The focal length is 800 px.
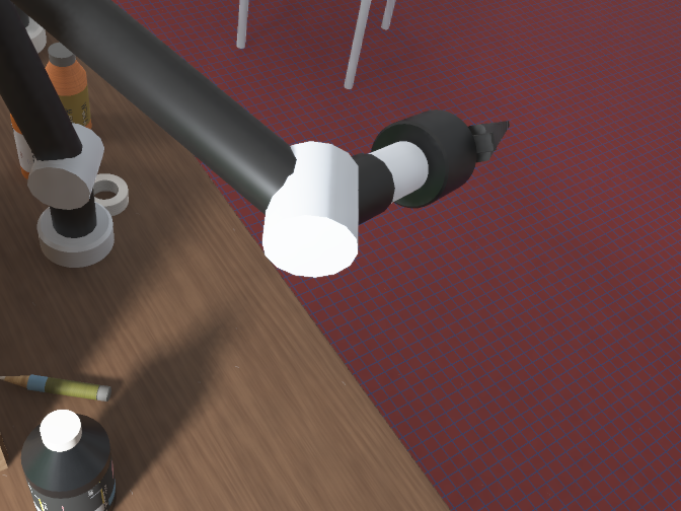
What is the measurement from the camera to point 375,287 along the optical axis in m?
2.076

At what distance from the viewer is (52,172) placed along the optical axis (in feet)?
2.614

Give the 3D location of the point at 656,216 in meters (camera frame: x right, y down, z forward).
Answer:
(0.970, -0.120, 2.425)

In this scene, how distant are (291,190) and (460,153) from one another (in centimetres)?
18.6

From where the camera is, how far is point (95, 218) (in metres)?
0.896

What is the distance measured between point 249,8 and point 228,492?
227.1cm

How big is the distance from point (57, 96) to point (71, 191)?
98 millimetres

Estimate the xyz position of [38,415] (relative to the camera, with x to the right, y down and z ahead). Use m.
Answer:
(-0.296, 0.156, 0.790)

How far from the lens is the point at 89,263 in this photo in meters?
0.904

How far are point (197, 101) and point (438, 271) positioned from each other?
1660 mm

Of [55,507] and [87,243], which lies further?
[87,243]

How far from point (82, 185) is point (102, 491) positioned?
11.91 inches

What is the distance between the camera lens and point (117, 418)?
80.1 centimetres

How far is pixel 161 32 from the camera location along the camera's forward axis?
8.518ft

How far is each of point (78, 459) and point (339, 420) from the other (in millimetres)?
284

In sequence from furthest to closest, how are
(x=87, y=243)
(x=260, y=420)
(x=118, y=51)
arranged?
(x=87, y=243) → (x=260, y=420) → (x=118, y=51)

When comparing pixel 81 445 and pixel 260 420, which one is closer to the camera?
pixel 81 445

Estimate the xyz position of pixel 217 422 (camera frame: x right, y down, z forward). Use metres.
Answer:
(-0.125, 0.169, 0.815)

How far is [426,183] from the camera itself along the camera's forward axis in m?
0.632

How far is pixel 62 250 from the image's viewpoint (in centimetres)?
88.0

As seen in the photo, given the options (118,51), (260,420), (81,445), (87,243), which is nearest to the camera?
(118,51)

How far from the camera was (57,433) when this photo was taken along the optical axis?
2.071ft
